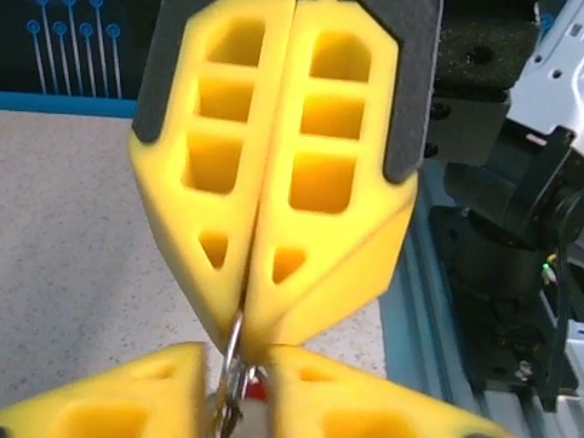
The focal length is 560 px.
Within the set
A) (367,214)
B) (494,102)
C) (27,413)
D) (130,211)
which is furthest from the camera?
(130,211)

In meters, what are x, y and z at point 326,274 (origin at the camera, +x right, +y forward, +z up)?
(0.005, 0.091, -0.009)

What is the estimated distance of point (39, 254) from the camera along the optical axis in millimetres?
469

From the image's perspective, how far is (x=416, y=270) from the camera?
19.51 inches

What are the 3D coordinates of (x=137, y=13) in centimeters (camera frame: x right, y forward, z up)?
(-3.9, 13.3, 5.2)

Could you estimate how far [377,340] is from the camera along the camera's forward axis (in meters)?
0.426

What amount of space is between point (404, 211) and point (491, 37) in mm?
59

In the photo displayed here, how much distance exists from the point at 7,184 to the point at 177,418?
55.8cm

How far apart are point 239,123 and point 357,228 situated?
2.7 cm

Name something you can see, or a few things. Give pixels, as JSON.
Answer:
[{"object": "keys", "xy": [229, 390]}]

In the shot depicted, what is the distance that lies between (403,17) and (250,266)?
0.052 m

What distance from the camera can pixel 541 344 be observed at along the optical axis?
0.423 meters

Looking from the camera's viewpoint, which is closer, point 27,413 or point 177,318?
point 27,413

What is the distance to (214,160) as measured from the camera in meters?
0.099

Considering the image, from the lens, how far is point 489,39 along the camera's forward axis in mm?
130

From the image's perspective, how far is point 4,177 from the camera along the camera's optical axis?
0.556m

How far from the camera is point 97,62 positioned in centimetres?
70.5

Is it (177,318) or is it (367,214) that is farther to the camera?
(177,318)
